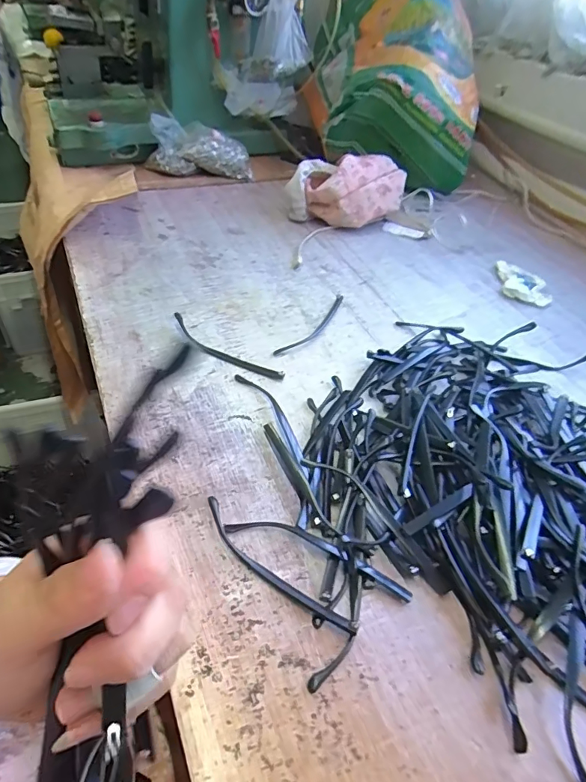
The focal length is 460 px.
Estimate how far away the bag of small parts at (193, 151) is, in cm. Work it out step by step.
Edges: (152, 153), (252, 177)
Real size ≈ 17.1 cm
Size in pixels = √((252 − 152)² + (177 − 153)²) = 103 px
Depth = focal length × real size ÷ size in pixels = 460 × 17.1 ÷ 103 = 76.4 cm
